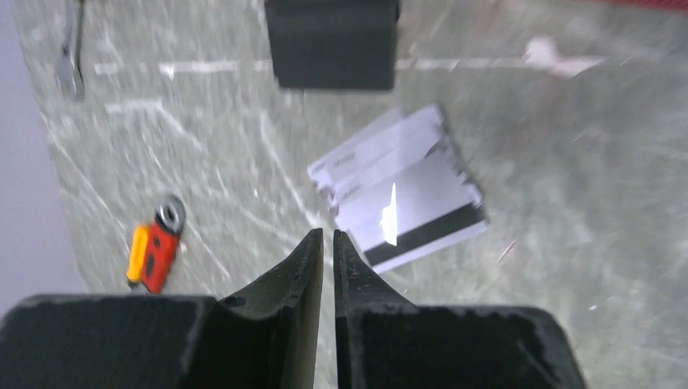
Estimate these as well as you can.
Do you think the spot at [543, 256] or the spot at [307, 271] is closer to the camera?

The spot at [307, 271].

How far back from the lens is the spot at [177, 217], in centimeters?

34.7 centimetres.

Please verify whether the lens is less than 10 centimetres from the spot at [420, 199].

Nope.

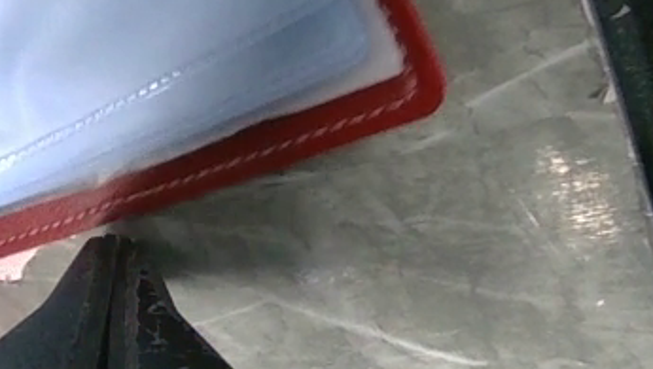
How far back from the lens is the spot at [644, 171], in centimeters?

12.1 centimetres.

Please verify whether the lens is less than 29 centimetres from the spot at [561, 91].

Yep.

